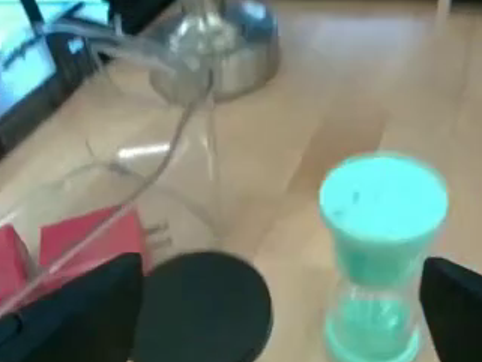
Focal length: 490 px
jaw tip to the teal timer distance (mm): 74
